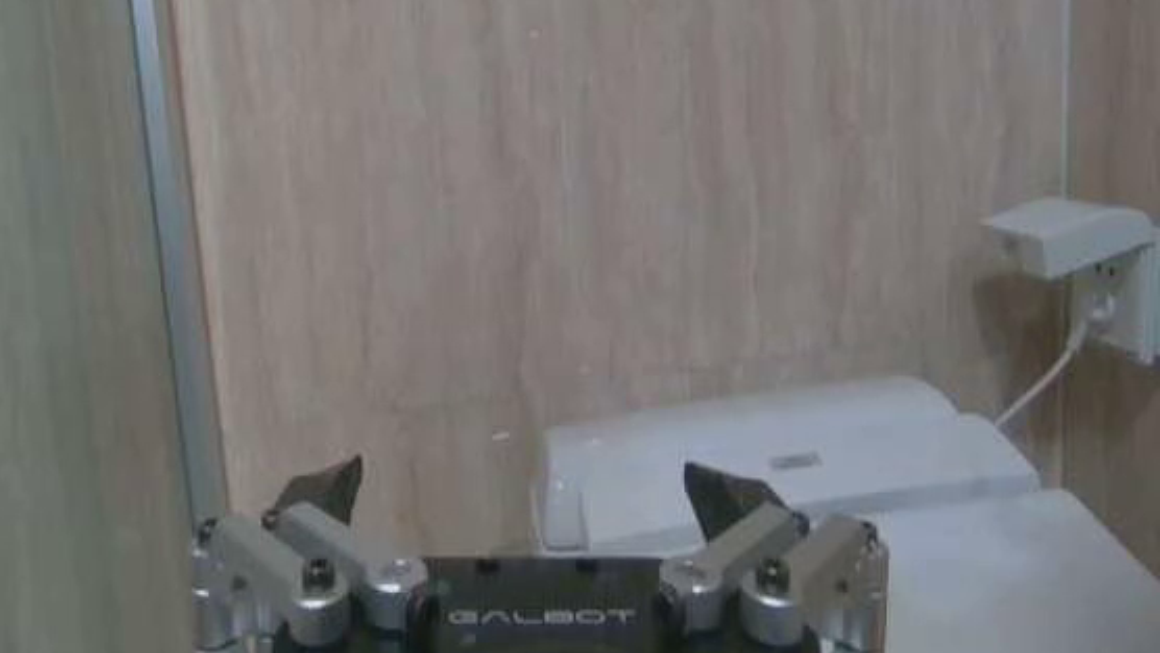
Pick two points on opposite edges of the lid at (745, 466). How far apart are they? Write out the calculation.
Physical span: about 41.4 cm
Opposite edges: (535, 503), (989, 425)
Span in the image = sqrt((989 - 535)^2 + (503 - 425)^2) = 461 px
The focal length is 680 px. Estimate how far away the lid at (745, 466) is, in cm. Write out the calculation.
Distance = focal length * physical span / span in the image = 680 * 41.4 / 461 = 61.1 cm
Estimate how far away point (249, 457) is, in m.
0.806
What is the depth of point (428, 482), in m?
0.815
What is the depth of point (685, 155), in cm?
79.6
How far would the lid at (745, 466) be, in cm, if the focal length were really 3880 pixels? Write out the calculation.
Distance = focal length * physical span / span in the image = 3880 * 41.4 / 461 = 348.4 cm
